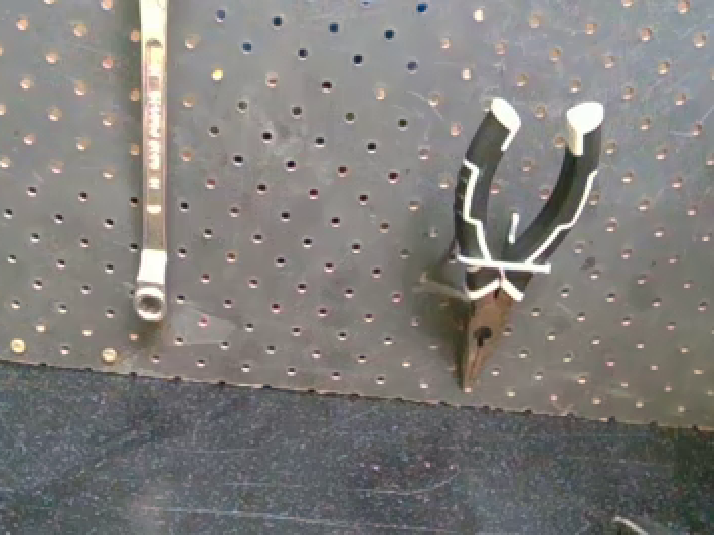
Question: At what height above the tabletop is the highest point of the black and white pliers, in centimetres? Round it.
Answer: It reaches 17 cm.

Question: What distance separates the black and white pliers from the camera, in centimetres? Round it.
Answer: It's roughly 32 cm from the lens.

